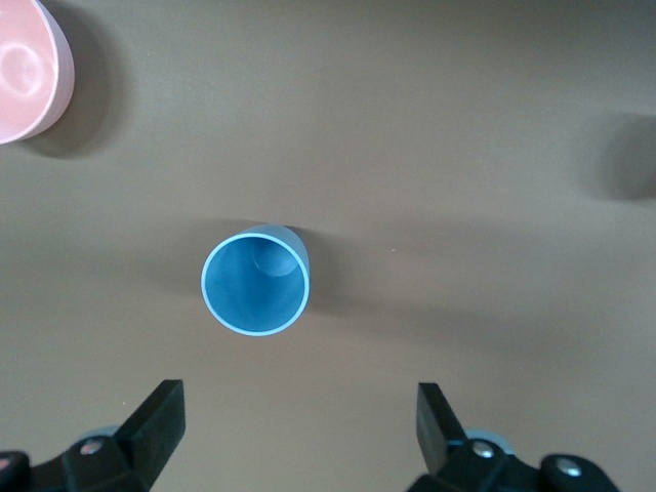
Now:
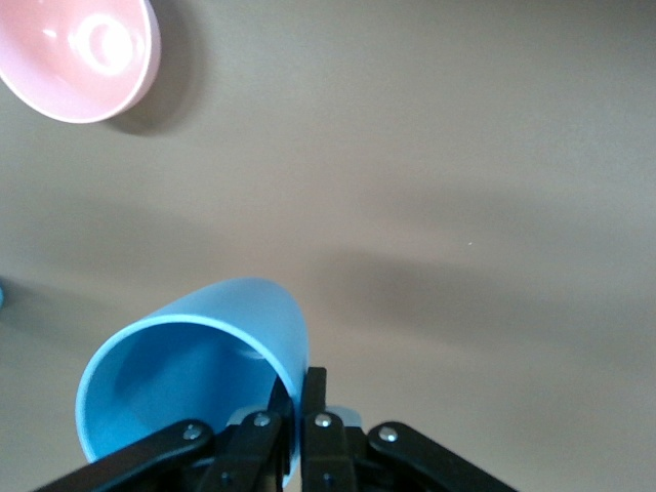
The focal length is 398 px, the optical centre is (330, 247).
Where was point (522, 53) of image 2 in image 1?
[423, 69]
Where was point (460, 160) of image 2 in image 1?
[376, 170]
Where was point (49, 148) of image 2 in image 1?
out of view
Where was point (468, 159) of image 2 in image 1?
[384, 169]
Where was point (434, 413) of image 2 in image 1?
[376, 425]
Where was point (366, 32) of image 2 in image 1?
[276, 53]
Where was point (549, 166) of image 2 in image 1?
[460, 172]
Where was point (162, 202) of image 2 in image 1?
[86, 224]
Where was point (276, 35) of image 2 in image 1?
[190, 58]
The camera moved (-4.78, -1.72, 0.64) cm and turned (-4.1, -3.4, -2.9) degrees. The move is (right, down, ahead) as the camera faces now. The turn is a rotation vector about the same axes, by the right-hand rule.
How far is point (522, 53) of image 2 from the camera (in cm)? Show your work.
Match in image 1: (423, 69)
Lens distortion: small
Corrected for the turn = (423, 69) rotated by (4.1, 3.4, 2.9) degrees = (462, 36)
Disparity in x = 462 - 522 = -60 px
Pixels from centre = 462 - 330 = 132 px
Depth = (focal length · move right - pixels from centre · move ahead) / disparity = (398 · (-4.78) - 132 · 0.64) / (-60) = (-1902.44 - 84.48) / (-60) = -1986.92 / (-60) = 33.1 cm
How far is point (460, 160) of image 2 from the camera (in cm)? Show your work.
Match in image 1: (376, 170)
Lens distortion: small
Corrected for the turn = (376, 170) rotated by (4.1, 3.4, 2.9) degrees = (406, 142)
Disparity in x = 406 - 460 = -54 px
Pixels from centre = 406 - 330 = 76 px
Depth = (focal length · move right - pixels from centre · move ahead) / disparity = (398 · (-4.78) - 76 · 0.64) / (-54) = (-1902.44 - 48.64) / (-54) = -1951.08 / (-54) = 36.1 cm
